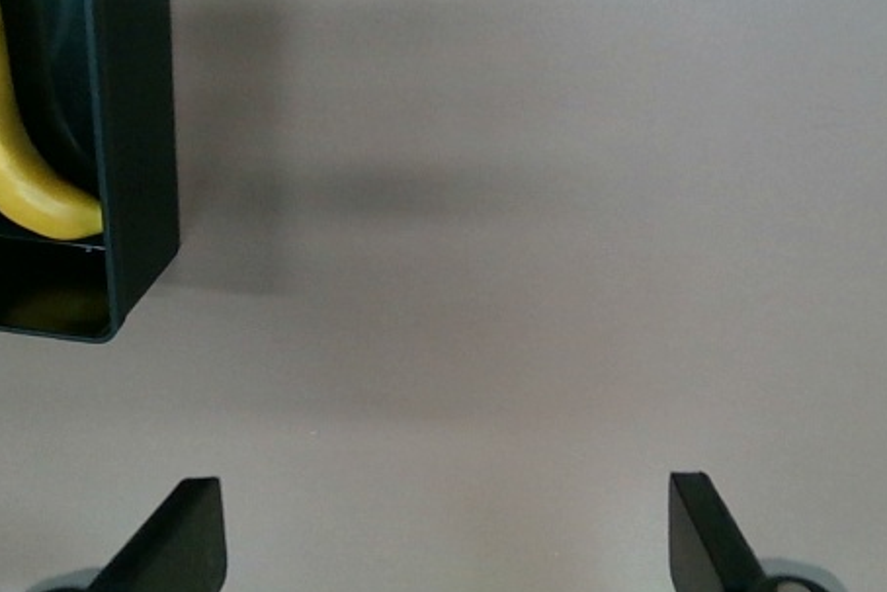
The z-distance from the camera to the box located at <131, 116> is 42.9cm.
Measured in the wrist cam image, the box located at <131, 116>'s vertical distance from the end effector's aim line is 8.4cm up.
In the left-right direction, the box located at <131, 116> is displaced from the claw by 19.5cm left.
